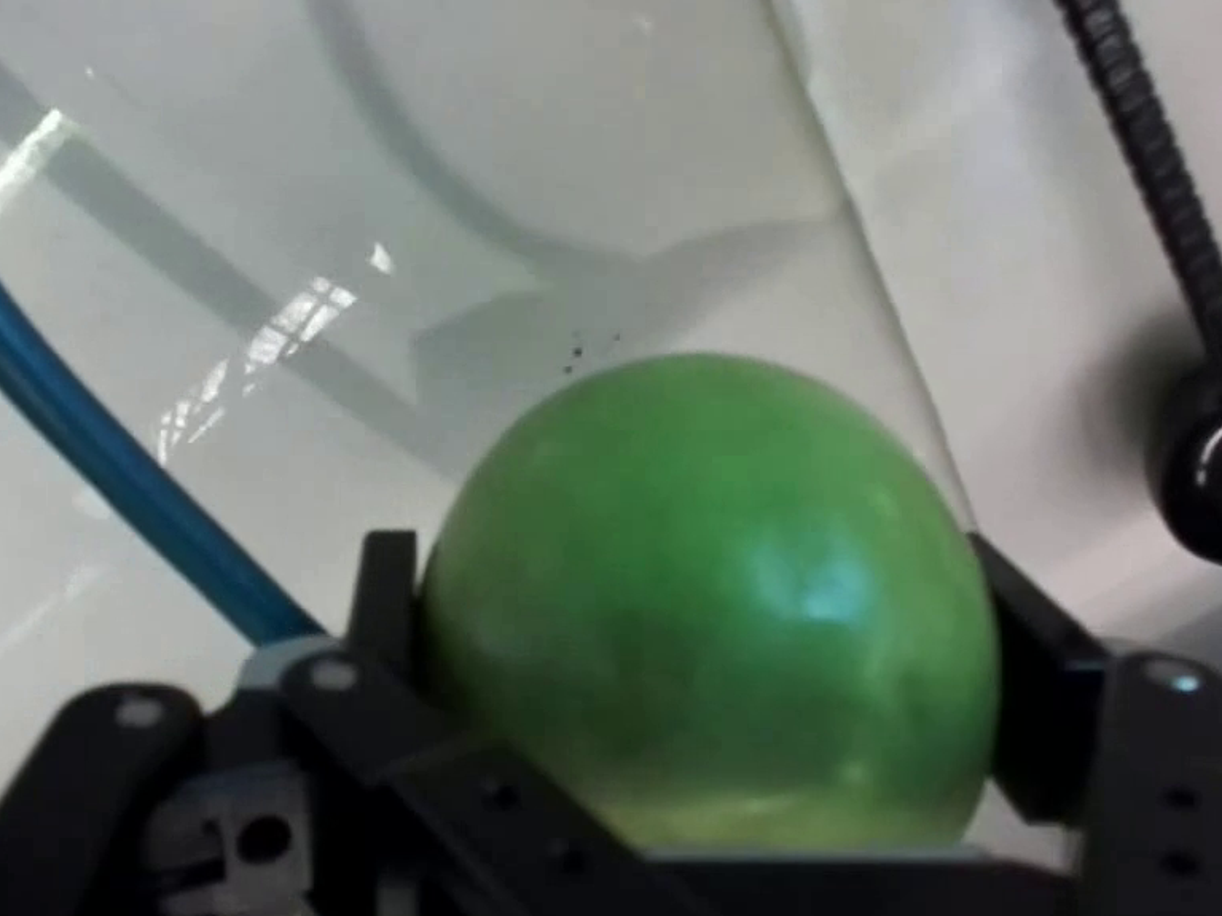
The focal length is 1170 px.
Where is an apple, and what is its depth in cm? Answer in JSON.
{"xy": [712, 606], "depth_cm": 12.1}
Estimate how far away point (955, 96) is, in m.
0.177
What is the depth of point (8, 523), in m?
0.215
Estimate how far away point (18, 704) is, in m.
0.247
